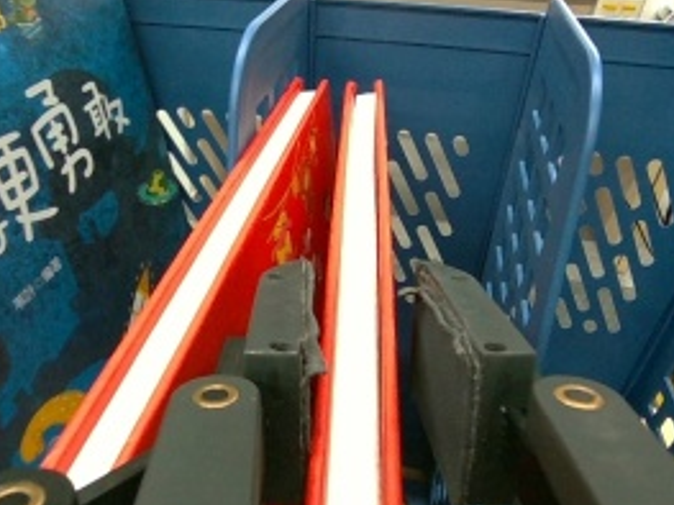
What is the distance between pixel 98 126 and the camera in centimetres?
19.0

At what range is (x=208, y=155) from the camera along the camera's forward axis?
243 mm

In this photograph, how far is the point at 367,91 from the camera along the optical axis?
21.4 cm

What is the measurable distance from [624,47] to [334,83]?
9.9 cm

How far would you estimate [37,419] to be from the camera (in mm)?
161

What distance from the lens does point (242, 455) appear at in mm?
56

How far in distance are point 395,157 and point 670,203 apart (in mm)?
106

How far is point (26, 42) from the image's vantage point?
0.514 feet

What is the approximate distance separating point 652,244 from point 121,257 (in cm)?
20.8

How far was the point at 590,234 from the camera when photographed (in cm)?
23.1

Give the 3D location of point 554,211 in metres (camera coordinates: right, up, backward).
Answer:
(0.054, 0.010, -0.140)

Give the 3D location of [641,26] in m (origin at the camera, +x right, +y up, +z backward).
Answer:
(0.098, 0.073, -0.185)

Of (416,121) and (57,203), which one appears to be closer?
(57,203)

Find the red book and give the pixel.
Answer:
[354,283]

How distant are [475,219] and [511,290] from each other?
0.194 ft

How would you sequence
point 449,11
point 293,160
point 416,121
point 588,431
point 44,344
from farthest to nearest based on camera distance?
point 416,121 > point 449,11 > point 44,344 > point 293,160 > point 588,431

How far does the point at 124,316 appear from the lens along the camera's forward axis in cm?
20.5

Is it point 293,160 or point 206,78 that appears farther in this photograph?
point 206,78
